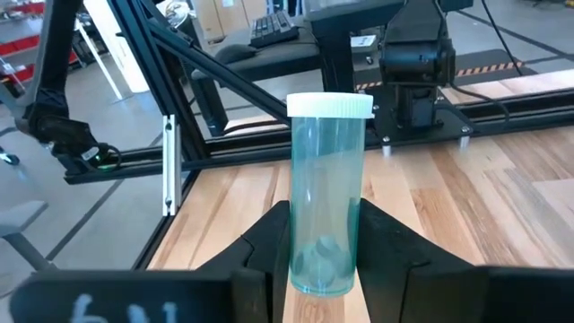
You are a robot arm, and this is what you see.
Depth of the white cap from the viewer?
7.9 cm
